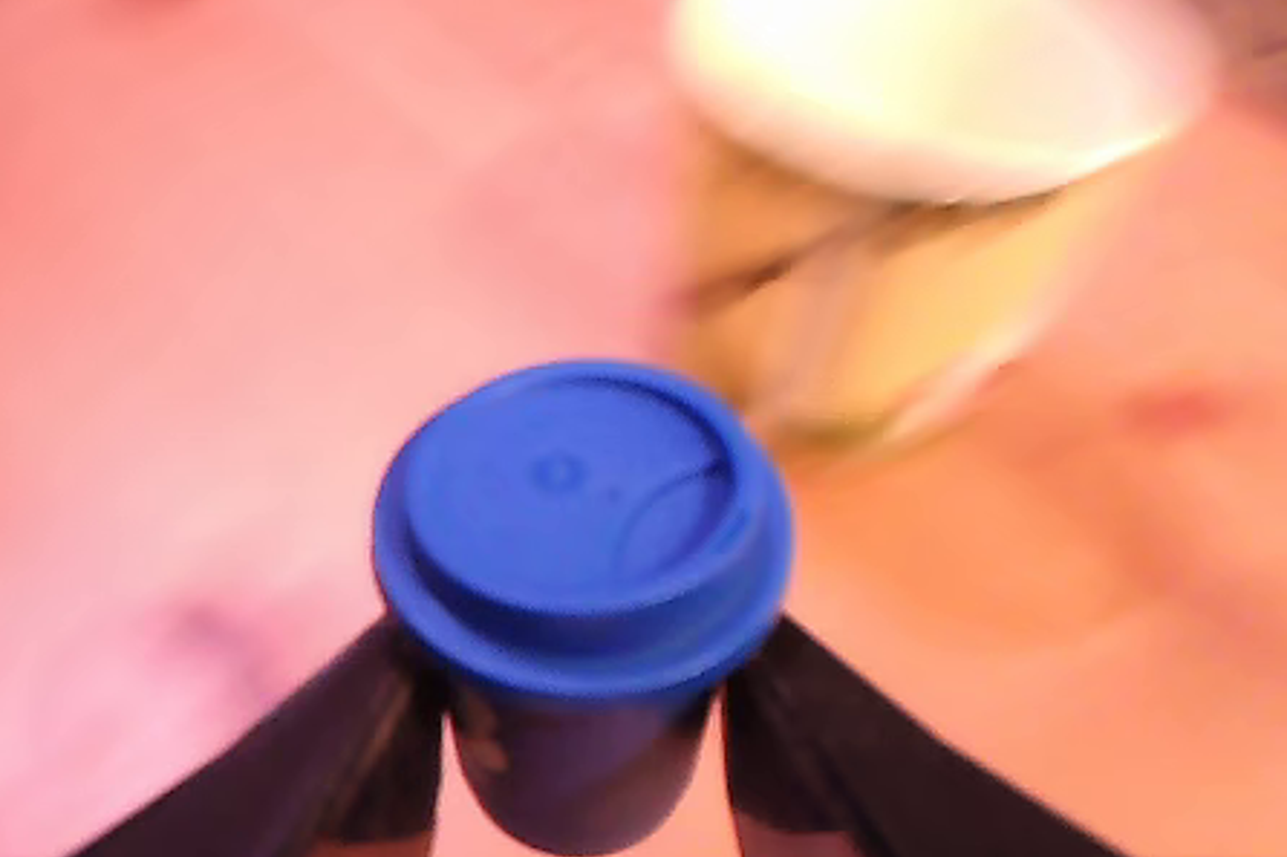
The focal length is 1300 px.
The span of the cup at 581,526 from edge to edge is 3.1 cm.
